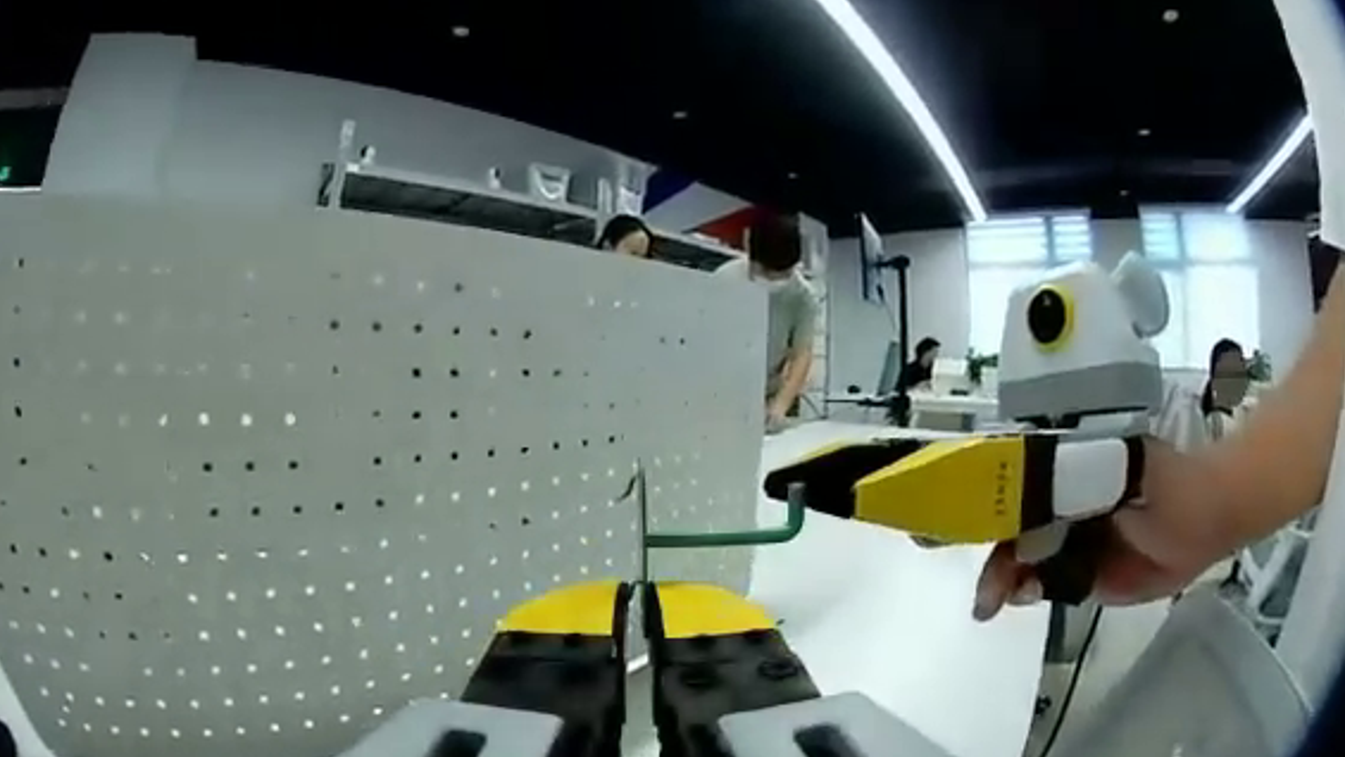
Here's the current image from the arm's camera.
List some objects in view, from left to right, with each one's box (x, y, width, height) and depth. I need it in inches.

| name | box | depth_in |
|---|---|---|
| metal shelf | [340, 164, 258, 81] | 85.3 |
| black monitor | [857, 214, 29, 93] | 76.5 |

